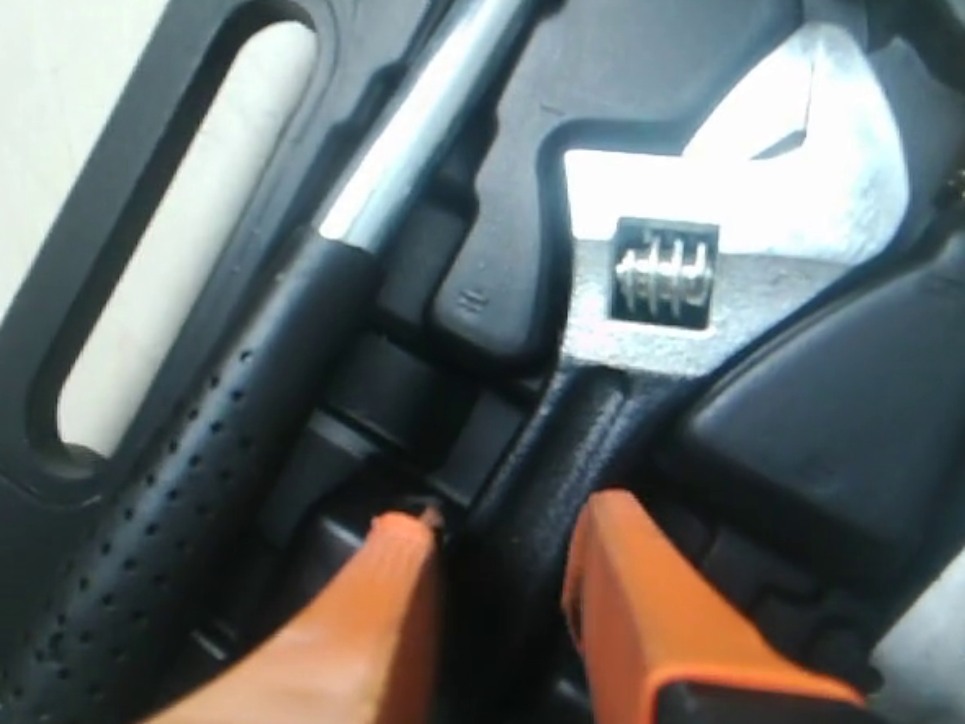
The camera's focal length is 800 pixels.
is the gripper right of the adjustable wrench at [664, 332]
Nope.
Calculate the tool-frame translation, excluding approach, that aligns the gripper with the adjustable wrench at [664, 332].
It's 2.3 centimeters to the right and 3.0 centimeters up in the gripper's frame.
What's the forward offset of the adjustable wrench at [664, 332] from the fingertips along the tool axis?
Something like 1.4 centimeters.
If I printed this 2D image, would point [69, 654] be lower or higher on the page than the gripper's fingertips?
In the 2D image, point [69, 654] appears lower than the gripper's fingertips.
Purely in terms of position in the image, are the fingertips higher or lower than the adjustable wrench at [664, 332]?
The fingertips are lower in the image.
